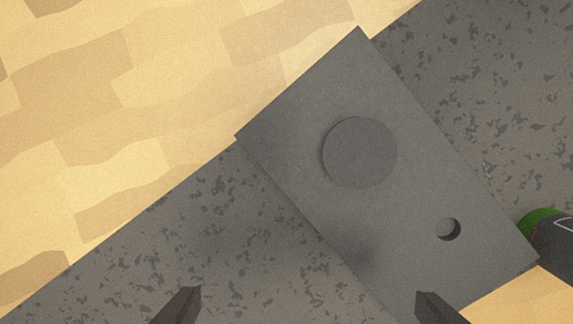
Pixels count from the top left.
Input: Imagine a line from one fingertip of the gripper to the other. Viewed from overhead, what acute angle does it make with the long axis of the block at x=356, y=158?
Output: 48°
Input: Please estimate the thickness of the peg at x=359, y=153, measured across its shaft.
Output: 4.8 centimeters
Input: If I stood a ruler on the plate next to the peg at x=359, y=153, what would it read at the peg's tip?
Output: 0.9 centimeters
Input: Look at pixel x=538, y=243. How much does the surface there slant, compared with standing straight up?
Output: 0°
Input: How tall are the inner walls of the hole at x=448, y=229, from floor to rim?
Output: 0.8 centimeters
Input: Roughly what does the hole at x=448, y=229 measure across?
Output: 1.8 centimeters
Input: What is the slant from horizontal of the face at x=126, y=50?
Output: 0°
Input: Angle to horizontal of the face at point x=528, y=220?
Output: 90°
